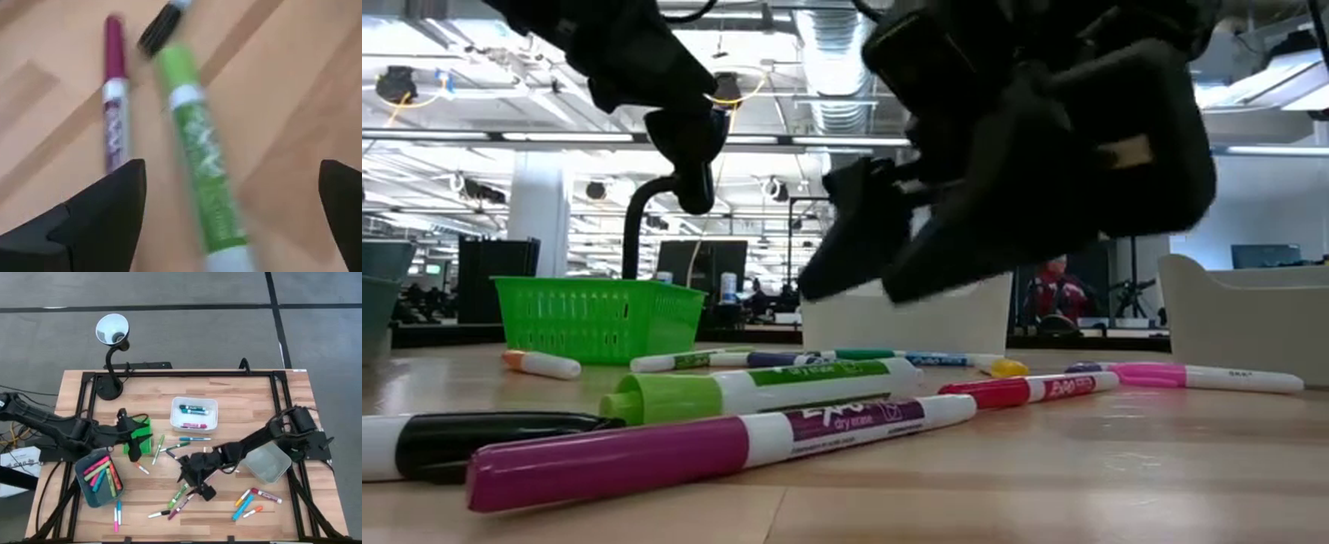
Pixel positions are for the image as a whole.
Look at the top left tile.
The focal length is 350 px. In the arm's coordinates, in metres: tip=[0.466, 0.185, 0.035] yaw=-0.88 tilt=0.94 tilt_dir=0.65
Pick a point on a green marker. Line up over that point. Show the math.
Green marker: at (203, 172)
Where the gripper would land: (223, 199)
Gap right in the picture: about -0.008 m
Gap up in the picture: about 0.011 m
Picture right, in the arm's axes = (cos(yaw), sin(yaw)) = (cos(-0.88), sin(-0.88)) = (0.637, -0.771)
Picture up, in the arm's axes = (-sin(yaw), cos(yaw)) = (0.771, 0.637)
Move = gap right * picture right + gap up * picture up = -0.008 * (0.637, -0.771) + 0.011 * (0.771, 0.637) = (0.003, 0.013) m
Goal = tip + move = (0.466, 0.185) + (0.003, 0.013) = (0.469, 0.198) m
Length of the move = sqrt(0.003^2 + 0.013^2) = 0.013 m
Already lined up (within 0.02 m)? 0.013 < 0.02, so yes
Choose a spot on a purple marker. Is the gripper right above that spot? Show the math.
Purple marker: at (113, 96)
Where the gripper would land: (223, 199)
Gap right in the picture: about -0.051 m
Gap up in the picture: about 0.054 m
Picture right, in the arm's axes = (cos(yaw), sin(yaw)) = (cos(-0.88), sin(-0.88)) = (0.637, -0.771)
Picture up, in the arm's axes = (-sin(yaw), cos(yaw)) = (0.771, 0.637)
Move = gap right * picture right + gap up * picture up = -0.051 * (0.637, -0.771) + 0.054 * (0.771, 0.637) = (0.009, 0.074) m
Goal = tip + move = (0.466, 0.185) + (0.009, 0.074) = (0.475, 0.259) m
Length of the move = sqrt(0.009^2 + 0.074^2) = 0.075 m
Lined up (within 0.02 m)? 0.075 >= 0.02, so no
